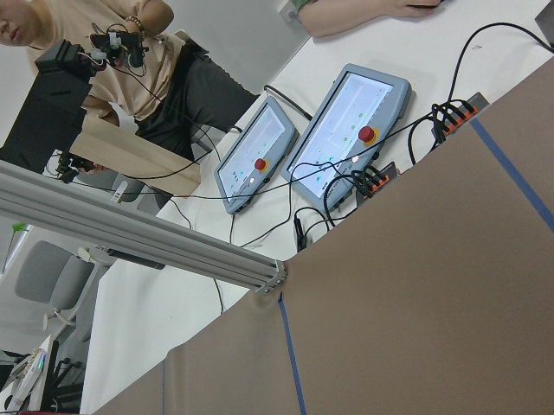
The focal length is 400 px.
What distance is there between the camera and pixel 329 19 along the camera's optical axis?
0.976m

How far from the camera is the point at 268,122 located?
42.60 inches

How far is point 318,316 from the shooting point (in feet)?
1.989

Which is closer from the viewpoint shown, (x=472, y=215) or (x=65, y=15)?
(x=472, y=215)

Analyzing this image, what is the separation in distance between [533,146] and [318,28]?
0.710 m

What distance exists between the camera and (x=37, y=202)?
0.471 metres

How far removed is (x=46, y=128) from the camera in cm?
110.7

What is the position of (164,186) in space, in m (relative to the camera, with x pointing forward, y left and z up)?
(1.317, 0.375, 0.065)

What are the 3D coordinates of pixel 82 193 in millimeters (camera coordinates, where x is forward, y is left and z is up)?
(501, 245, 16)

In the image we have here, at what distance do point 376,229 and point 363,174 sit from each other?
15.1 cm

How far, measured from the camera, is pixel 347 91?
0.865 meters

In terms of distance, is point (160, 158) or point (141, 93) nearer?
point (160, 158)

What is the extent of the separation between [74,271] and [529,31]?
295.0 centimetres

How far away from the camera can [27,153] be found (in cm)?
115.3

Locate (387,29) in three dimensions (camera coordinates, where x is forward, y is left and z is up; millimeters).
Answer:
(883, -241, 390)

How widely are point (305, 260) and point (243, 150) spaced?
0.545m

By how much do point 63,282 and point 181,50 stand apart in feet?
6.764

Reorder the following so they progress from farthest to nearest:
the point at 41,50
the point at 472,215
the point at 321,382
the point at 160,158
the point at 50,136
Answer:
1. the point at 41,50
2. the point at 160,158
3. the point at 50,136
4. the point at 321,382
5. the point at 472,215

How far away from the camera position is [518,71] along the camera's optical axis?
0.613 m

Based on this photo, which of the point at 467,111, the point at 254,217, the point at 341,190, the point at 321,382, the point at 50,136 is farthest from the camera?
the point at 50,136

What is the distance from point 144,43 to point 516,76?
4.222 feet

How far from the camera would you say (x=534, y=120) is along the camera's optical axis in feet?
1.517

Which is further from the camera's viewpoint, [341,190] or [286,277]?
[341,190]
